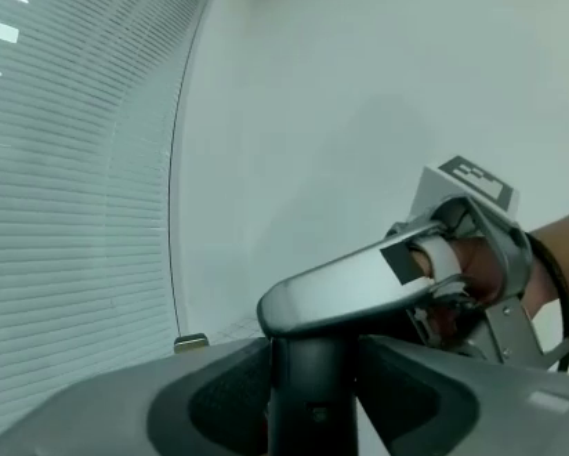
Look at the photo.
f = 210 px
Between the surface at x=413, y=232 and the surface at x=351, y=225, the one closer to the camera is the surface at x=413, y=232.
The real-world distance between the surface at x=303, y=266 and the surface at x=395, y=72 is approximately 691 mm.
The camera sees the surface at x=303, y=266 at a depth of 664 mm.
The depth of the surface at x=297, y=176 is 673 mm.
distance from the surface at x=221, y=141 to the surface at x=297, y=176 is roughly 295 mm
The direct distance between the surface at x=413, y=232 and the surface at x=347, y=112 works out to 636 mm.
Of the surface at x=395, y=72 and the surface at x=221, y=141, the more distant from the viewpoint is the surface at x=221, y=141.
